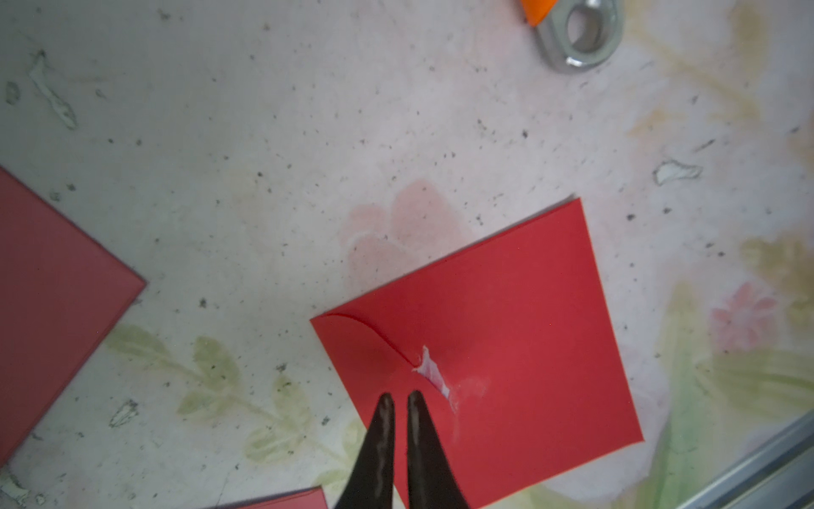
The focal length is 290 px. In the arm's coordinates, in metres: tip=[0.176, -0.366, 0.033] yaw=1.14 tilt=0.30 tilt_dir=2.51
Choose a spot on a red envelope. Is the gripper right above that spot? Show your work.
Red envelope: at (504, 310)
Spot straight below the gripper: (398, 370)
Error right in the picture ≈ 0.042 m
Error up in the picture ≈ 0.024 m
Picture right, in the arm's axes = (cos(yaw), sin(yaw)) = (cos(1.14), sin(1.14)) = (0.418, 0.909)
Picture up, in the arm's axes = (-sin(yaw), cos(yaw)) = (-0.909, 0.418)
Move = error right · picture right + error up · picture up = 0.042 · (0.418, 0.909) + 0.024 · (-0.909, 0.418) = (-0.004, 0.048) m
Target = tip + move = (0.176, -0.366) + (-0.004, 0.048) = (0.172, -0.318) m
Length of the move = √((-0.004)² + 0.048²) = 0.048 m
Lined up (within 0.02 m)? 0.048 ≥ 0.02, so no
